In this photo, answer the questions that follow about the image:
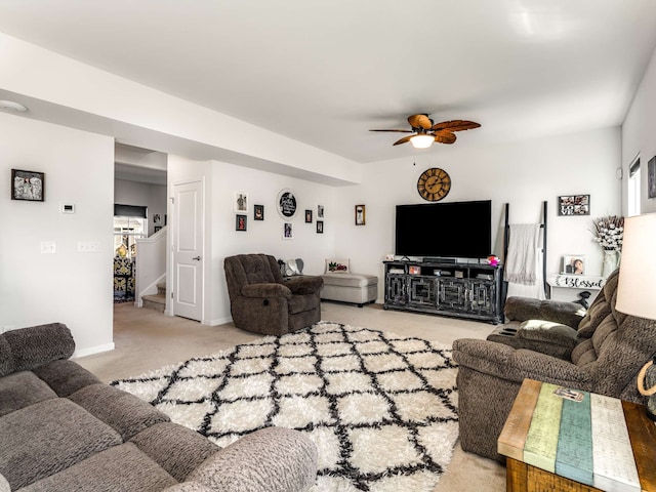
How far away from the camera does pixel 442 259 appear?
5523mm

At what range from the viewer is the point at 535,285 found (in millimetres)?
4824

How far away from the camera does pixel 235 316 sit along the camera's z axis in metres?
4.49

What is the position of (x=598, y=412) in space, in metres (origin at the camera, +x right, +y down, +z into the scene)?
(0.96, 0.59, 1.25)

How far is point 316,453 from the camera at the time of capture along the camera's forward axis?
1028 mm

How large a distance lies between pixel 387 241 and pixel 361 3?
4.55m

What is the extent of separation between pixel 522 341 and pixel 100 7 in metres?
3.41

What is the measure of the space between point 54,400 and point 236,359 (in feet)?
6.61

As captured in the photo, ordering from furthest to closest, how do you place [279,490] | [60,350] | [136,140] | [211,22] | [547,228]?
[547,228] > [136,140] > [211,22] > [60,350] > [279,490]

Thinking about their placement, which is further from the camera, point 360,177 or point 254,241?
point 360,177

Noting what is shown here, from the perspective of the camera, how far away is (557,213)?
4781 millimetres

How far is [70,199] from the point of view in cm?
341

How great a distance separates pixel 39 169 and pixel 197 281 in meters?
2.24

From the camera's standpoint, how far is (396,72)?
3020 mm

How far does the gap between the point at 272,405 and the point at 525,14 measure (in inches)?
120

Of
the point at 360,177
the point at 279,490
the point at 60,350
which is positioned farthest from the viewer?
the point at 360,177

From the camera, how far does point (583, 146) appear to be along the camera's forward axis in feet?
15.1

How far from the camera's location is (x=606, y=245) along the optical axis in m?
4.32

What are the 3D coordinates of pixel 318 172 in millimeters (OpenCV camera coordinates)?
(-154, -1160, 5590)

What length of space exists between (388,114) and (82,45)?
2883mm

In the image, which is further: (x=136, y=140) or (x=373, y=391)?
(x=136, y=140)

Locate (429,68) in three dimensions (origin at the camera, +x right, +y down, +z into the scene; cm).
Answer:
(85, -148, 295)

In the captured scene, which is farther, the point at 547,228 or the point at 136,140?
the point at 547,228
